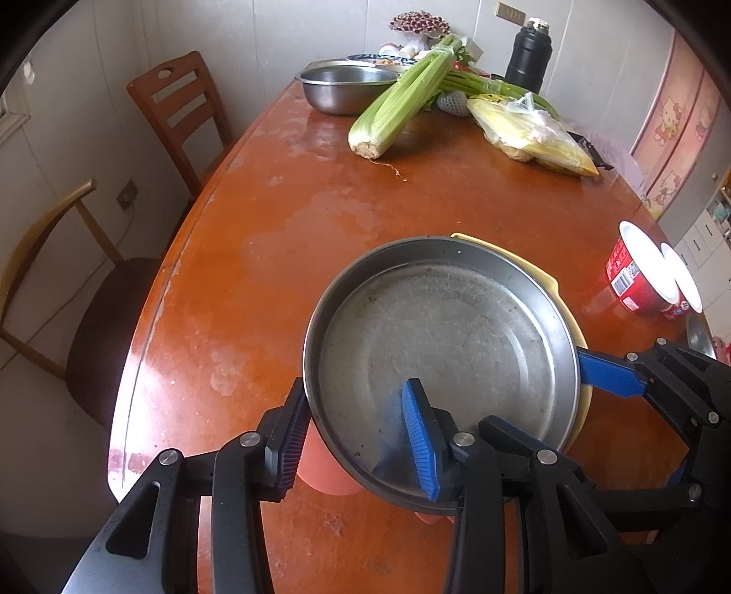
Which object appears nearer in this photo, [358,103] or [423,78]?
[423,78]

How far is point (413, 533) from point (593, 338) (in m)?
0.207

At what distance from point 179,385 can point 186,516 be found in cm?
12.3

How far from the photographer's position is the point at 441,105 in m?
0.381

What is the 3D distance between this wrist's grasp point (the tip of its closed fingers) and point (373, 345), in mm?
22

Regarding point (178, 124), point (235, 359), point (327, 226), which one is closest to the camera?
point (235, 359)

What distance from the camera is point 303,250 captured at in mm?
209

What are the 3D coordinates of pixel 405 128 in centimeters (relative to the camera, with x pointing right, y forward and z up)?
(6.5, 33.7, 26.3)

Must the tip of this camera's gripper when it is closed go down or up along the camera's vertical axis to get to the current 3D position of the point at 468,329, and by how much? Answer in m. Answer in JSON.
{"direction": "up", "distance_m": 0.026}

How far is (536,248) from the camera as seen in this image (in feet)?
0.747

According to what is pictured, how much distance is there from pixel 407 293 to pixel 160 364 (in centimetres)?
16.9

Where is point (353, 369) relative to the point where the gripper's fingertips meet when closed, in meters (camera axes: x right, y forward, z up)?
(-0.003, 0.001, 0.008)

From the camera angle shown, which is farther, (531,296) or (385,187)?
(385,187)

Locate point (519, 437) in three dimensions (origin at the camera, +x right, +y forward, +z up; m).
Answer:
(0.061, 0.088, -0.048)

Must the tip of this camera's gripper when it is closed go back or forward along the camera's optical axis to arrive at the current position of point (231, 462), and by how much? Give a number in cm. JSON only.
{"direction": "back", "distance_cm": 6.6}

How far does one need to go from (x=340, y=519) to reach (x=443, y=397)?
0.085 m

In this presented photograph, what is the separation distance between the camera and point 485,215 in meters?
0.244

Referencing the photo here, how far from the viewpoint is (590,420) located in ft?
0.478

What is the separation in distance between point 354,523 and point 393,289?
0.129m

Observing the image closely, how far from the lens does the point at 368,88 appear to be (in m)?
0.294

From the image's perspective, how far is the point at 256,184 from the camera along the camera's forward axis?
0.254 meters

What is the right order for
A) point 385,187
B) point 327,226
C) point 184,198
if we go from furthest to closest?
point 184,198 > point 385,187 > point 327,226

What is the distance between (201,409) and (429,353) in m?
0.137

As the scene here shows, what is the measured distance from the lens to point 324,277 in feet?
0.646

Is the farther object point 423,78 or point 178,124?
point 178,124

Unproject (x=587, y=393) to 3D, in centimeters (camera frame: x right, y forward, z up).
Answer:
(12.3, 11.2, -4.3)

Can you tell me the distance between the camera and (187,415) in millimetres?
142
